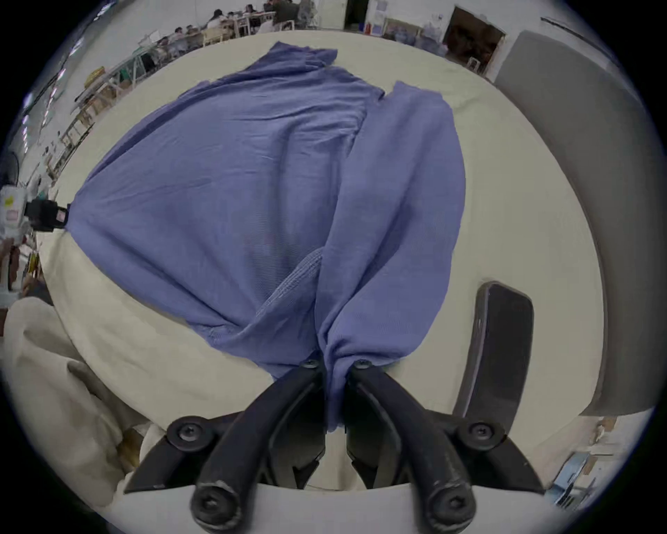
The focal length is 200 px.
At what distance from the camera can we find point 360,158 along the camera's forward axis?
20.1cm

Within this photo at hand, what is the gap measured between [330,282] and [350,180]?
0.357ft

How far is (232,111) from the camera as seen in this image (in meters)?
0.224

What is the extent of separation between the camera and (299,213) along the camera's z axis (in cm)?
19.8

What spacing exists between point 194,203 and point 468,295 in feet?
1.053

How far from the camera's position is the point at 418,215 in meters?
0.195

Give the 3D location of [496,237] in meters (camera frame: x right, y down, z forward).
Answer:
(0.156, -0.028, 0.146)

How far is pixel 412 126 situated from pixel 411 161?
0.071m

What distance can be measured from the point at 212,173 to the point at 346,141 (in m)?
0.183

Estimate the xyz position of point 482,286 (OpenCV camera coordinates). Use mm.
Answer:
(123, 16, 133)

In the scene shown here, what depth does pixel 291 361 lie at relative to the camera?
16.1 centimetres

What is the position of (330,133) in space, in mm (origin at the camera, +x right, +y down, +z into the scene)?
(-3, -174, 220)

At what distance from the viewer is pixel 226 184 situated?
213 millimetres

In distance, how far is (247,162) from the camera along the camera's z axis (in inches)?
8.46

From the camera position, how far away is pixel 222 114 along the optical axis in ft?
0.731

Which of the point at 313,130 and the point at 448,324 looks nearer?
the point at 448,324

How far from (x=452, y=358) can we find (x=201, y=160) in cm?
37.2

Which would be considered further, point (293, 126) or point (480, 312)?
point (293, 126)

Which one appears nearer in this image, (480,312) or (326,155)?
(480,312)

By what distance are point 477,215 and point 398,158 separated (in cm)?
11.2

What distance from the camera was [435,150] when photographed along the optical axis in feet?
0.691
